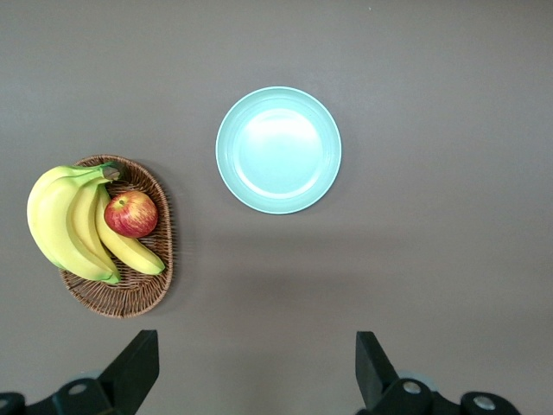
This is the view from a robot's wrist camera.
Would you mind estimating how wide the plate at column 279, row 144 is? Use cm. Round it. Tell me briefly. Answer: In reality, the plate at column 279, row 144 is 20 cm wide.
